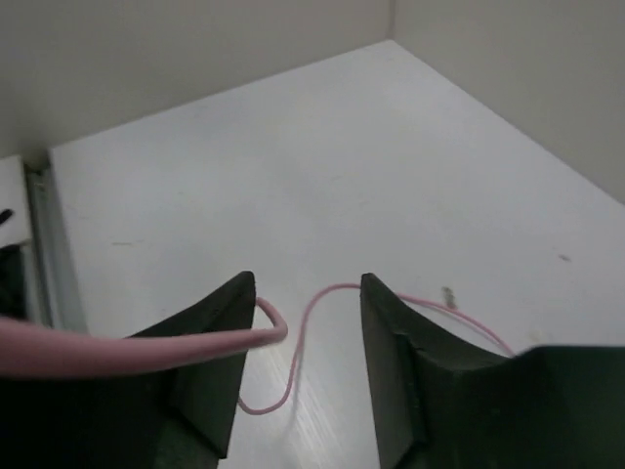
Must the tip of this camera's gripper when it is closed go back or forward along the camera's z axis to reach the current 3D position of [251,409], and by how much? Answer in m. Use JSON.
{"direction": "forward", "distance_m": 0.234}

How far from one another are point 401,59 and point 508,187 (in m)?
0.375

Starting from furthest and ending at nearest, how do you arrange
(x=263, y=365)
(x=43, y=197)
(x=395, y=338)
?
(x=43, y=197) > (x=263, y=365) > (x=395, y=338)

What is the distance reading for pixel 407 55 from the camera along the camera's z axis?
0.787 m

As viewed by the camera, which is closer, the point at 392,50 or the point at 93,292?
the point at 93,292

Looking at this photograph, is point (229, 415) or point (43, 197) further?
point (43, 197)

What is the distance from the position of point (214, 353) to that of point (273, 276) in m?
0.386

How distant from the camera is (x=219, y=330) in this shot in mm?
97

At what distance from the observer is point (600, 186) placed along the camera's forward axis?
0.554 m

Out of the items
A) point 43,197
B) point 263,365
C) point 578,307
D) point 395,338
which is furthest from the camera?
point 43,197

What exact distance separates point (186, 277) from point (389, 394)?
1.415 ft

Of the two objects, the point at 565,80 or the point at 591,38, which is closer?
the point at 591,38

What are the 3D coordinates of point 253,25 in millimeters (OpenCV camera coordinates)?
(-119, -361, 668)

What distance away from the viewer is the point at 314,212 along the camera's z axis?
1.761ft

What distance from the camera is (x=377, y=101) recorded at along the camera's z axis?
69.1 centimetres

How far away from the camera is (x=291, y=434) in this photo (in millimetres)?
369

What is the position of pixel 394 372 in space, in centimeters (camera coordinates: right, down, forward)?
(1.5, 2.9, 8.0)

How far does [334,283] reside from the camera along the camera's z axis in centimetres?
46.9

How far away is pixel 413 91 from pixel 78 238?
1.971 ft

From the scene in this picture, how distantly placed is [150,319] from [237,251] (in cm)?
13.1

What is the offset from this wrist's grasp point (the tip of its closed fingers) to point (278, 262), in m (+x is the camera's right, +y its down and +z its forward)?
(-0.048, 0.020, 0.339)

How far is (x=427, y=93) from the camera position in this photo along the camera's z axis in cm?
70.3

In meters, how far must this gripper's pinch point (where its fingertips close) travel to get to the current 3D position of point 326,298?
0.314

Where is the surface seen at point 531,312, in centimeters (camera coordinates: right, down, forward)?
(24.4, 9.3, 44.1)

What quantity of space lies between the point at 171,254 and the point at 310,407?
0.262m

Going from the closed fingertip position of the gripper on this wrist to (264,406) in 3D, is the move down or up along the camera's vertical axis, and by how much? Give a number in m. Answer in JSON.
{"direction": "down", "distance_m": 0.158}

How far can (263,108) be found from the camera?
68.1 centimetres
